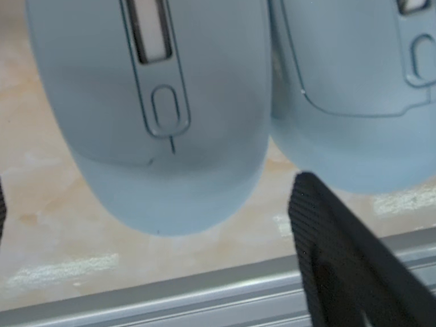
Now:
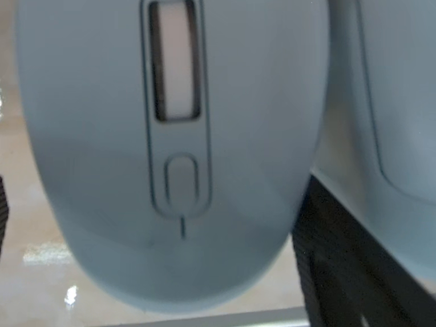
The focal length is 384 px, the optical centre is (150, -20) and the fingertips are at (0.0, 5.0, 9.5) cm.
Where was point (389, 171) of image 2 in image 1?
[309, 92]
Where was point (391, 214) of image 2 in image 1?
[315, 126]
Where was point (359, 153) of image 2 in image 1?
[287, 80]
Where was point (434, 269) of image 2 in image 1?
[359, 176]
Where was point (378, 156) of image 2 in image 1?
[300, 80]
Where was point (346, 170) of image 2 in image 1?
[281, 99]
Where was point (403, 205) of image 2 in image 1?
[322, 118]
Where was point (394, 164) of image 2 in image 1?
[312, 86]
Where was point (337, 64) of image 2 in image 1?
[271, 10]
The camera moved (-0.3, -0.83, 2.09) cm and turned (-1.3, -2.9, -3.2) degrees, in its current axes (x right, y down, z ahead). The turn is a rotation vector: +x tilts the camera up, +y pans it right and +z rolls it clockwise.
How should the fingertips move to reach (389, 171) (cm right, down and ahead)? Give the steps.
Match in image 1: (309, 92)
Lens distortion: small
Without the rotation = (309, 92) rotated by (1.3, 2.9, 3.2) degrees = (325, 94)
Parallax in y = 94 - 171 = -77 px
Pixels from centre = 94 - (-20) = 114 px
Depth = (focal length × move down - pixels from centre × move ahead) / parallax = (384 × (-0.83) - 114 × 2.09) / (-77) = (-318.72 - 238.26) / (-77) = -556.98 / (-77) = 7.2 cm
Right of the camera ≈ 4.5 cm
Down from the camera ≈ 3.4 cm
From the fingertips = (right, down, depth) - fingertips = (4.5, 3.4, 7.2) - (0.0, 5.0, 9.5) = (4.5, -1.6, -2.3) cm
Would closing now pinch that exact spot? no
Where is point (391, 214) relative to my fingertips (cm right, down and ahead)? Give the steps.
Match in image 1: (315, 126)
Lens distortion: small
Without the rotation = (315, 126) rotated by (1.3, 2.9, 3.2) degrees = (329, 129)
Parallax in y = 129 - 214 = -85 px
Pixels from centre = 129 - (-20) = 149 px
Depth = (focal length × move down - pixels from centre × move ahead) / parallax = (384 × (-0.83) - 149 × 2.09) / (-85) = (-318.72 - 311.41) / (-85) = -630.13 / (-85) = 7.4 cm
Right of the camera ≈ 4.7 cm
Down from the camera ≈ 4.2 cm
From the fingertips = (right, down, depth) - fingertips = (4.7, 4.2, 7.4) - (0.0, 5.0, 9.5) = (4.7, -0.8, -2.1) cm
Would closing now pinch that exact spot? maybe
